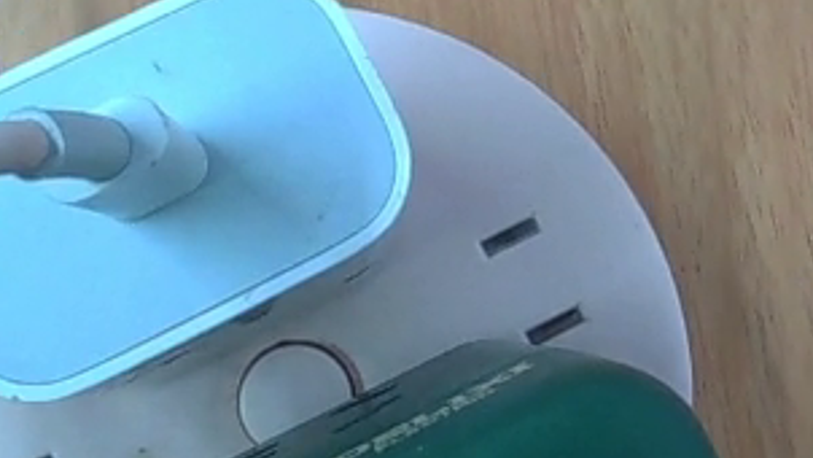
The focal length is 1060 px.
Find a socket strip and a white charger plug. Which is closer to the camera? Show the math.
Socket strip: pixel (523, 238), depth ≈ 14.8 cm
White charger plug: pixel (254, 141), depth ≈ 10.4 cm
Comparison: 10.4 < 14.8
Answer: white charger plug
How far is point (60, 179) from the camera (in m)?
0.087
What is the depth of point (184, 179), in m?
0.100
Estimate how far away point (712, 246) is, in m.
0.165
